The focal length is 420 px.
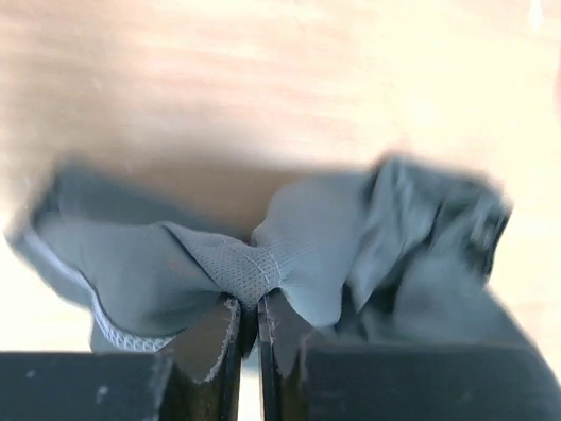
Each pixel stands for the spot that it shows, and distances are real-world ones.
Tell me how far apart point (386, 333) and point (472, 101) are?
10.73 inches

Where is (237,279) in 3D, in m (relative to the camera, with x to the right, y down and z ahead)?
(-0.014, 0.022, 0.131)

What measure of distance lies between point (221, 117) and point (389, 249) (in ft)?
0.700

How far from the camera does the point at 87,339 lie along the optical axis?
364mm

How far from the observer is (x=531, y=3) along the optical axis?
0.485 meters

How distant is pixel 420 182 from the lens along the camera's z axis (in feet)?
1.497

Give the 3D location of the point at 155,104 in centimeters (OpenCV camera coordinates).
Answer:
(-10.7, -9.0, 35.7)

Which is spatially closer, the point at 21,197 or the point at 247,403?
the point at 21,197

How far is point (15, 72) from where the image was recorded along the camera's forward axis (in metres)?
0.316

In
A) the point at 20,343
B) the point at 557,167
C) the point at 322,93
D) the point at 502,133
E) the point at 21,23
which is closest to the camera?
the point at 21,23

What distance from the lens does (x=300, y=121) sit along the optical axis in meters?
0.406

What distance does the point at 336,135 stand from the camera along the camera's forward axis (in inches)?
16.62

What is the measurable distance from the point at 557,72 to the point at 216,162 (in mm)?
427

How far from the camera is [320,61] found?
40.5cm

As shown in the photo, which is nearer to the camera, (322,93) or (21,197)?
(21,197)

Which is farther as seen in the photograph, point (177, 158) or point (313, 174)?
point (313, 174)

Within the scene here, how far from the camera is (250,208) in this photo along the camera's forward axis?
1.316 ft

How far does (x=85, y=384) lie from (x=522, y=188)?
23.04 inches

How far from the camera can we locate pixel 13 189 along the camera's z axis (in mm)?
326

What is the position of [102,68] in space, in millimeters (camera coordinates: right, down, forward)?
(-145, -116, 338)

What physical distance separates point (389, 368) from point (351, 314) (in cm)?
40.5

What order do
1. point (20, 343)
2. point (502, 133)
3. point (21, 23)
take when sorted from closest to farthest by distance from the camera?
point (21, 23) < point (20, 343) < point (502, 133)

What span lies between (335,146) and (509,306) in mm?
334
